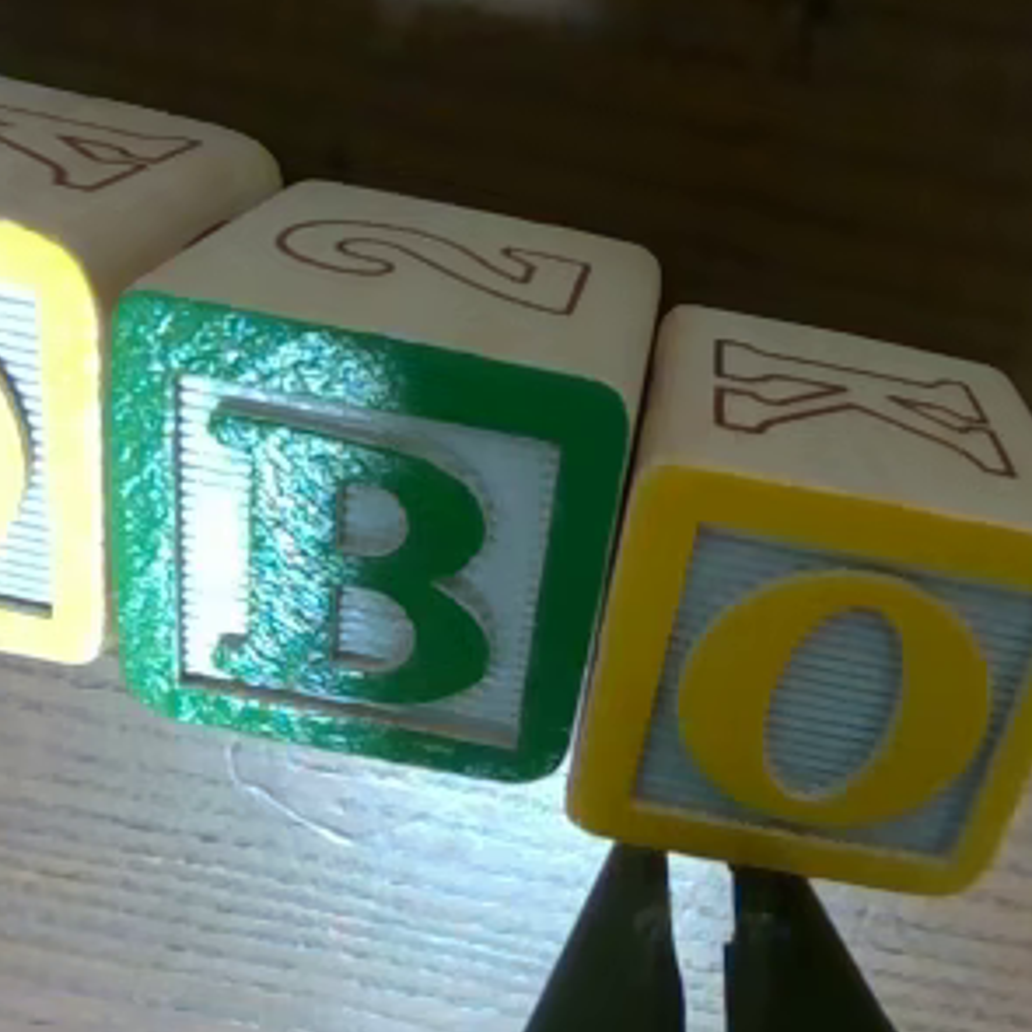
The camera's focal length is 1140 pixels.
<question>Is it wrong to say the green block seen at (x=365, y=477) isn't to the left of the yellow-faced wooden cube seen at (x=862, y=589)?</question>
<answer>yes</answer>
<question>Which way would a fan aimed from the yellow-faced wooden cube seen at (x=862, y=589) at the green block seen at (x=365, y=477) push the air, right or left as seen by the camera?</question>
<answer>left</answer>
